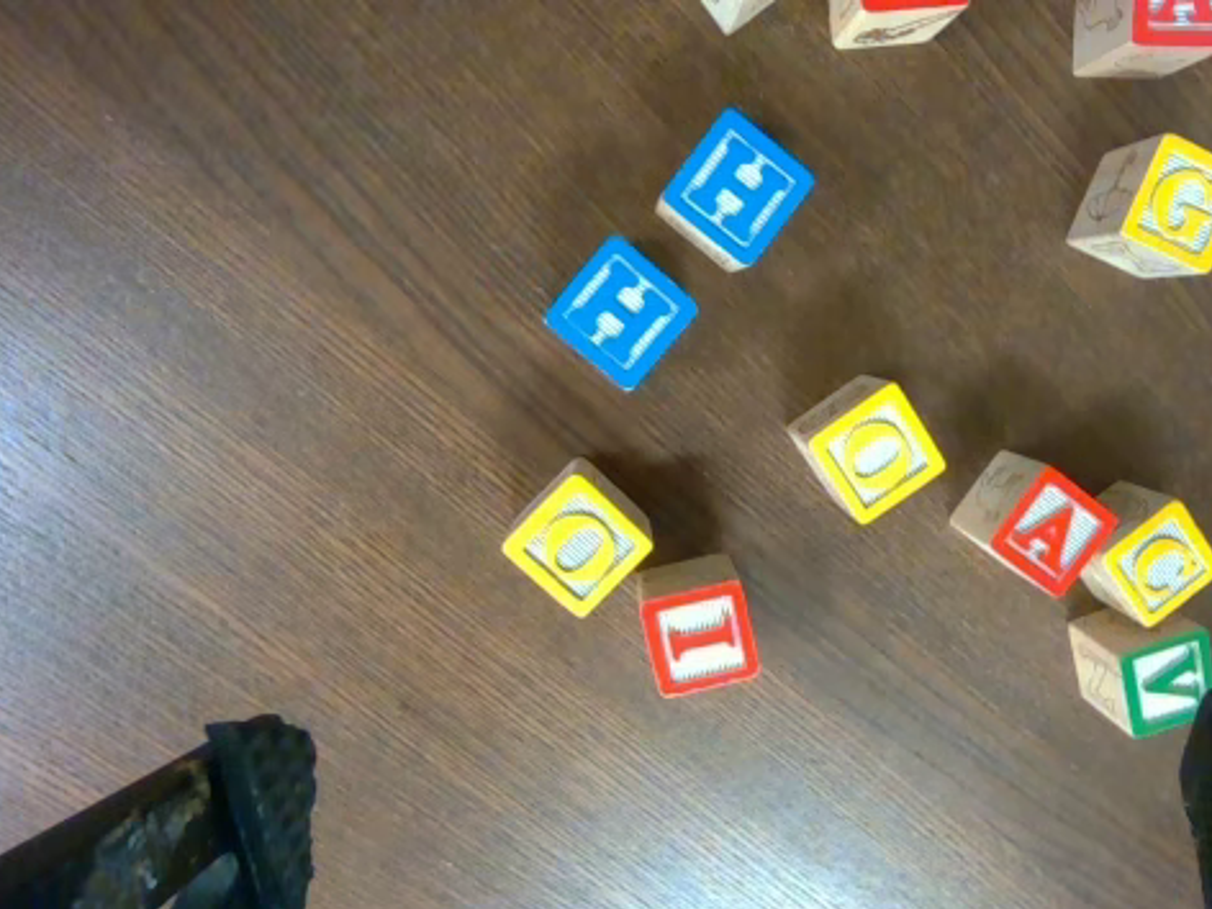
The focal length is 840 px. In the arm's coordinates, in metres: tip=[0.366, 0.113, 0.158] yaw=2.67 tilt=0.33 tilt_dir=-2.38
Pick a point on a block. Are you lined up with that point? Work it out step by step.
Block: at (861, 437)
Spot straight below the gripper: (657, 496)
Gap right in the image: about 0.055 m
Gap up in the image: about 0.021 m
Image right, in the arm's axes = (cos(yaw), sin(yaw)) = (cos(2.67), sin(2.67)) = (-0.891, 0.454)
Image up, in the arm's axes = (-sin(yaw), cos(yaw)) = (-0.454, -0.891)
Move = gap right * image right + gap up * image up = 0.055 * (-0.891, 0.454) + 0.021 * (-0.454, -0.891) = (-0.059, 0.006) m
Target = tip + move = (0.366, 0.113) + (-0.059, 0.006) = (0.307, 0.119) m
Distance to move = sqrt((-0.059)^2 + 0.006^2) = 0.059 m
Lined up (within 0.02 m)? 0.059 >= 0.02, so no
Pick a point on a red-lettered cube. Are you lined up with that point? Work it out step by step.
Red-lettered cube: at (1025, 514)
Spot straight below the gripper: (657, 496)
Gap right in the image: about 0.105 m
Gap up in the image: about -0.001 m
Image right, in the arm's axes = (cos(yaw), sin(yaw)) = (cos(2.67), sin(2.67)) = (-0.891, 0.454)
Image up, in the arm's axes = (-sin(yaw), cos(yaw)) = (-0.454, -0.891)
Move = gap right * image right + gap up * image up = 0.105 * (-0.891, 0.454) + (-0.001) * (-0.454, -0.891) = (-0.093, 0.049) m
Target = tip + move = (0.366, 0.113) + (-0.093, 0.049) = (0.273, 0.162) m
Distance to move = sqrt((-0.093)^2 + 0.049^2) = 0.105 m
Lined up (within 0.02 m)? 0.105 >= 0.02, so no
